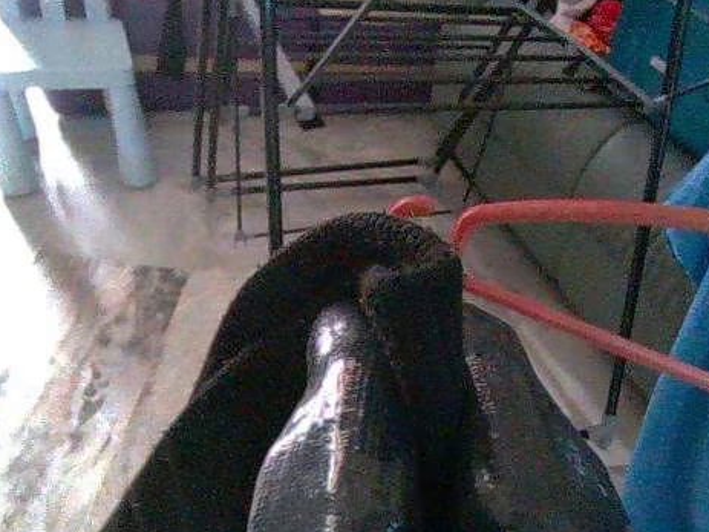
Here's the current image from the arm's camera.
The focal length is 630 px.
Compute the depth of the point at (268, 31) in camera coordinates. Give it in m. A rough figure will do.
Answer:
0.68 m
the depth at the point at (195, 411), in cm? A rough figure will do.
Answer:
11 cm
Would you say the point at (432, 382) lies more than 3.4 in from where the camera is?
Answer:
no
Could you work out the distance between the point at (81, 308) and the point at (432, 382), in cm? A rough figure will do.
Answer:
114 cm
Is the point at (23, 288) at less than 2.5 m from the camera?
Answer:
yes
